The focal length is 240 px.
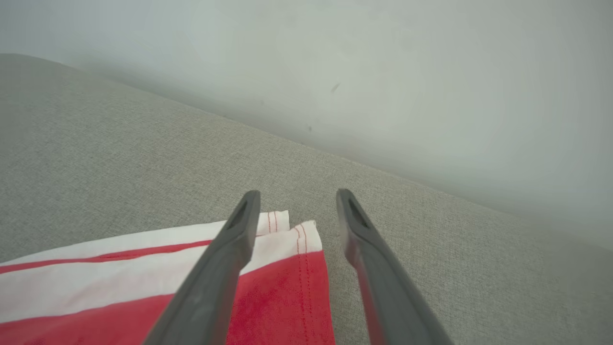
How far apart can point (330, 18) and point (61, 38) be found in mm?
578

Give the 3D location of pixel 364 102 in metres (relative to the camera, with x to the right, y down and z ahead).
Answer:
(0.085, -0.129, 0.342)

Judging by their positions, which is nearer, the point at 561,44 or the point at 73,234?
the point at 73,234

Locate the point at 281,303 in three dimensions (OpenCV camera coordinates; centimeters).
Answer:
(-1.7, 7.4, 15.2)

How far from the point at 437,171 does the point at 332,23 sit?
0.273 m

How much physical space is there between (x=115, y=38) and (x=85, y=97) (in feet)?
0.722

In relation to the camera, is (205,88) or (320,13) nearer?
(320,13)

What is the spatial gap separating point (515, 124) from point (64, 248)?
0.479 metres

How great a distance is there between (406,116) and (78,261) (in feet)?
1.268

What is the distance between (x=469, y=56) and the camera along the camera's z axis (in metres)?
0.253

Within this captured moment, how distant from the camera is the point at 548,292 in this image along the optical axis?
0.599ft

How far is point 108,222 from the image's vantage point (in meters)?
0.187

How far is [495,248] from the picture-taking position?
0.203 m

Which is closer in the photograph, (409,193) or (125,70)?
(409,193)

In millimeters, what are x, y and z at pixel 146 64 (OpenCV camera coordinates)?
(-304, -239, 434)

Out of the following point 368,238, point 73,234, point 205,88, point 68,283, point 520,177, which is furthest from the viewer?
point 205,88

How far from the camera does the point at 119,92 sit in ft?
0.961

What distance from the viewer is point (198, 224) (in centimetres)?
19.0

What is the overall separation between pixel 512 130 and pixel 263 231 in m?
0.338

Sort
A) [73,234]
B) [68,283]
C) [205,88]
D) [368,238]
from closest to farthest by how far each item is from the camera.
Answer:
[368,238] → [68,283] → [73,234] → [205,88]

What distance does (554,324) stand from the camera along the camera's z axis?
0.168 metres

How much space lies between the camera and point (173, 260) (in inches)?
6.69

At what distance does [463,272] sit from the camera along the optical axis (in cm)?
18.7
